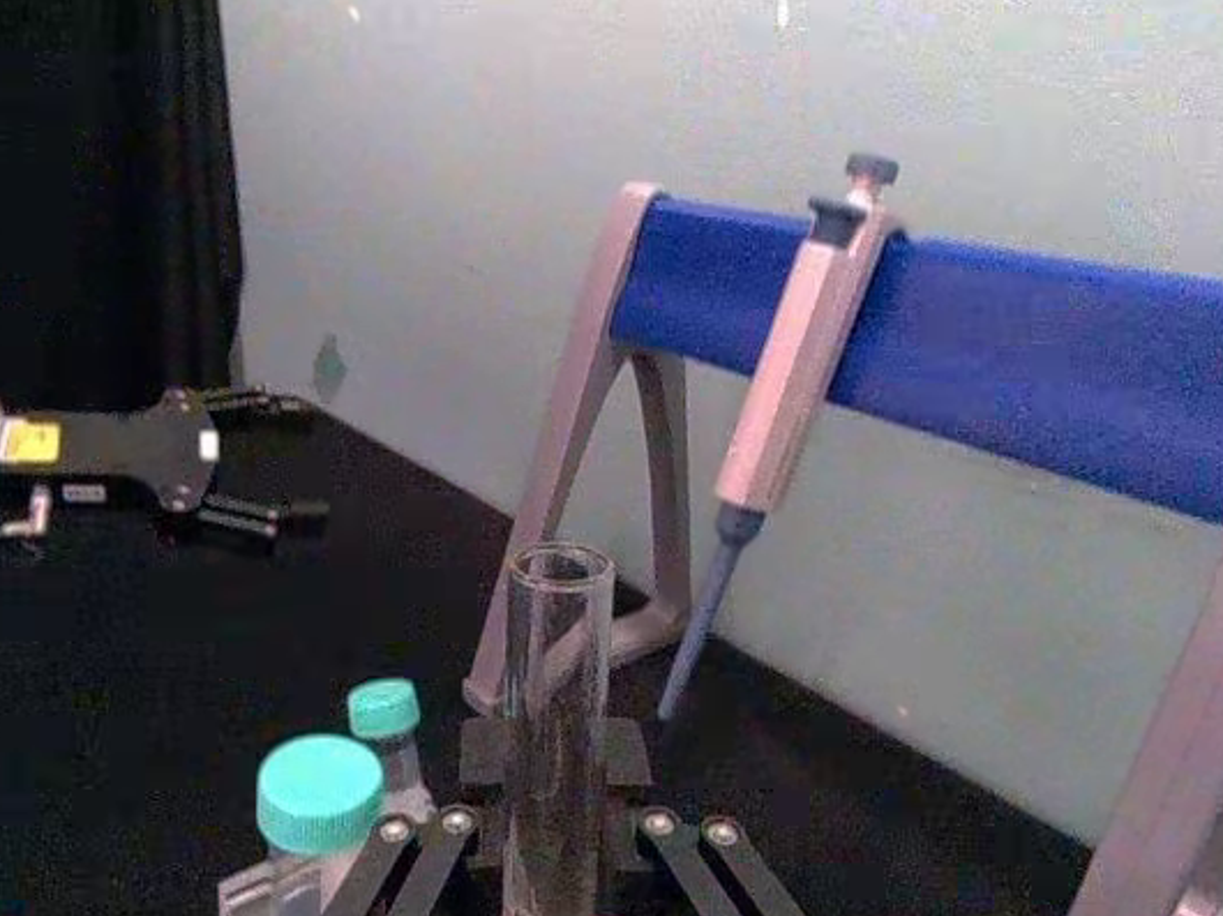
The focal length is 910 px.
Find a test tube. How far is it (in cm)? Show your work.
Pixel: (557, 640)
Edge pixels: (511, 737), (603, 739)
Size in the image = sqrt((603 - 511)^2 + (739 - 737)^2) = 92 px
Physical size ≈ 1.4 cm
Depth = focal length * physical size / size in the image = 910 * 1.4 / 92 = 13.8 cm
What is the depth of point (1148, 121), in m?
0.362
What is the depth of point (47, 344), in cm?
99.7
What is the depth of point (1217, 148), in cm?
34.7
